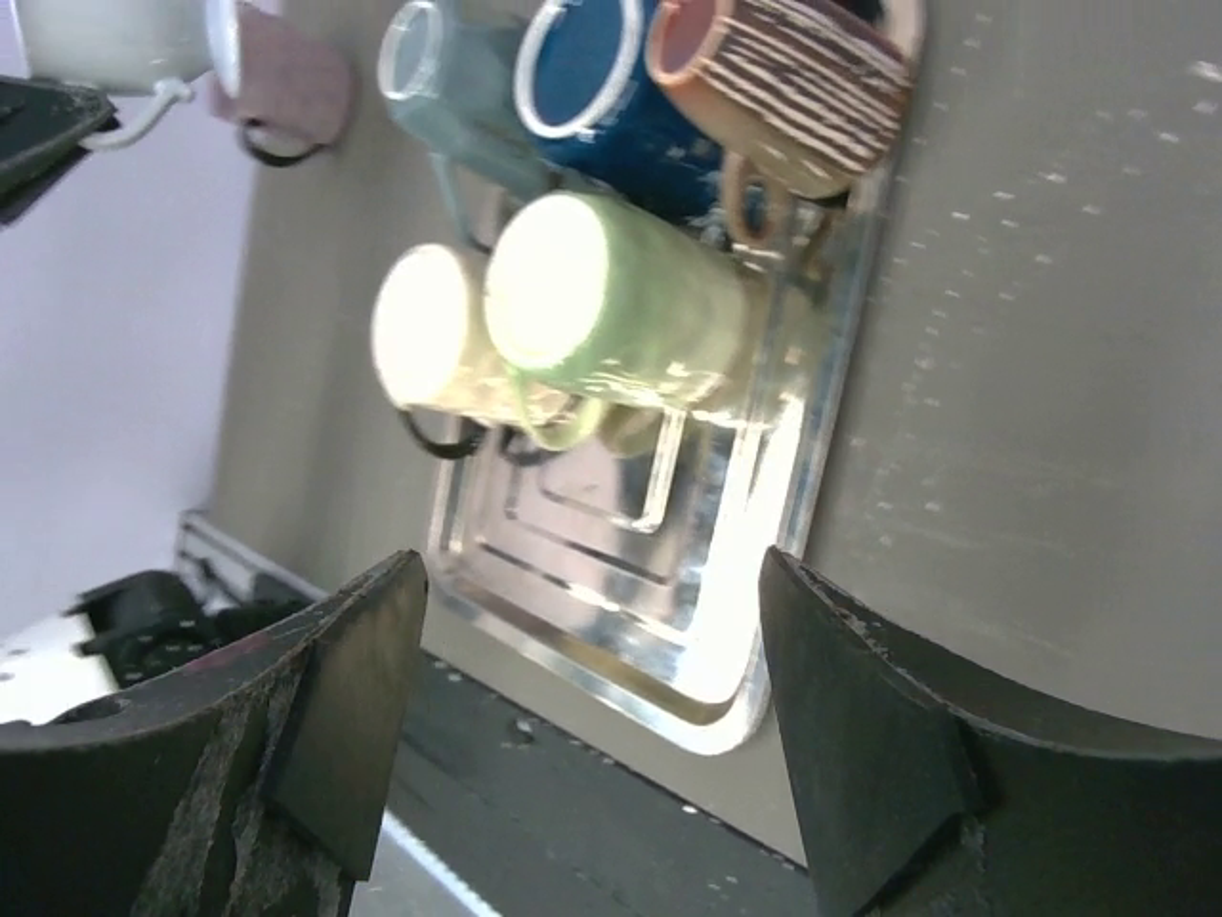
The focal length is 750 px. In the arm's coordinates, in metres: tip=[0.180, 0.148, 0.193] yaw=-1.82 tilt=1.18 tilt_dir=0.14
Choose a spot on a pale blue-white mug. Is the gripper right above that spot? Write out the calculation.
Pale blue-white mug: pixel (447, 56)
Where the gripper would land: (924, 573)
Gap right in the image: about -0.155 m
Gap up in the image: about 0.231 m
Image right, in the arm's axes = (cos(yaw), sin(yaw)) = (cos(-1.82), sin(-1.82)) = (-0.247, -0.969)
Image up, in the arm's axes = (-sin(yaw), cos(yaw)) = (0.969, -0.247)
Move = gap right * image right + gap up * image up = -0.155 * (-0.247, -0.969) + 0.231 * (0.969, -0.247) = (0.262, 0.093) m
Goal = tip + move = (0.180, 0.148) + (0.262, 0.093) = (0.442, 0.241) m
Length of the move = sqrt(0.262^2 + 0.093^2) = 0.278 m
Lined up (within 0.02 m)? 0.278 >= 0.02, so no
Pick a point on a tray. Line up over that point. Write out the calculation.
Tray: pixel (608, 562)
Where the gripper would land: (924, 573)
Gap right in the image: about -0.163 m
Gap up in the image: about 0.007 m
Image right, in the arm's axes = (cos(yaw), sin(yaw)) = (cos(-1.82), sin(-1.82)) = (-0.247, -0.969)
Image up, in the arm's axes = (-sin(yaw), cos(yaw)) = (0.969, -0.247)
Move = gap right * image right + gap up * image up = -0.163 * (-0.247, -0.969) + 0.007 * (0.969, -0.247) = (0.047, 0.156) m
Goal = tip + move = (0.180, 0.148) + (0.047, 0.156) = (0.227, 0.304) m
Length of the move = sqrt(0.047^2 + 0.156^2) = 0.163 m
Already lined up (within 0.02 m)? 0.163 >= 0.02, so no
